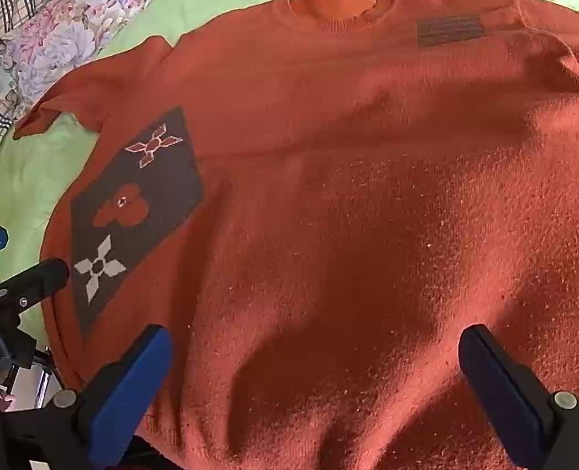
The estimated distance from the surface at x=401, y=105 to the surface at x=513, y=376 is 21.2 cm.
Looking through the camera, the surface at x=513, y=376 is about 7.1 cm away.
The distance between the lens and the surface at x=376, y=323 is 13.8 cm.
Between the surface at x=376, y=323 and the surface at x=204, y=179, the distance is 16.3 cm.
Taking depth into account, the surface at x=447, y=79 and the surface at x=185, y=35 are 38.9 cm apart.
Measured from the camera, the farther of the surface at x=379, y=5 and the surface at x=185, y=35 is the surface at x=185, y=35.
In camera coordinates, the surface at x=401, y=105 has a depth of 23.3 cm.
